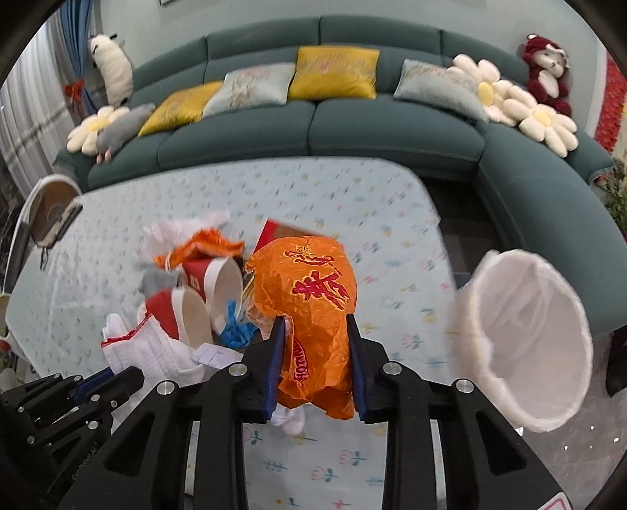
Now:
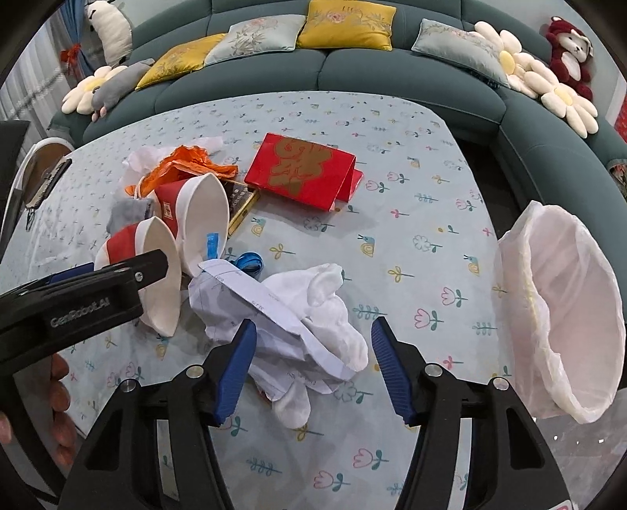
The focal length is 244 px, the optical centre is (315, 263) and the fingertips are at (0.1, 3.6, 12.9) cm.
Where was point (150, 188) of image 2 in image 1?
[177, 262]
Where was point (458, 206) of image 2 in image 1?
[421, 266]
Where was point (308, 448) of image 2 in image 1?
[305, 450]
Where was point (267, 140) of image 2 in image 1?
[268, 225]
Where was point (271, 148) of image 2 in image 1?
[271, 232]
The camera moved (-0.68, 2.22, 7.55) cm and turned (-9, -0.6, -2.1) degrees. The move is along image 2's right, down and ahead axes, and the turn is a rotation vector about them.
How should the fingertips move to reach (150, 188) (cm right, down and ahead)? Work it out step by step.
Match in image 1: (177, 262)
Lens distortion: too large to triangulate
Depth by eye ~ 17.9 cm
Right of the camera ~ -15.2 cm
Down from the camera ~ -7.0 cm
From the fingertips = (right, down, depth) - fingertips = (-15.2, -7.0, 17.9) - (0.1, 3.6, 12.9) = (-15.3, -10.6, 5.0) cm
Would closing now pinch that exact spot? no
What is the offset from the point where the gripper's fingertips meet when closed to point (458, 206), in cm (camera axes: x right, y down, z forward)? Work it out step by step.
Match in image 1: (421, 266)
Lens distortion: too large to triangulate
Depth by eye ~ 21.3 cm
Right of the camera ~ 14.6 cm
Down from the camera ~ -5.9 cm
From the fingertips = (right, down, depth) - fingertips = (14.6, -5.9, 21.3) - (0.1, 3.6, 12.9) = (14.5, -9.5, 8.4) cm
Would closing now pinch that exact spot? no
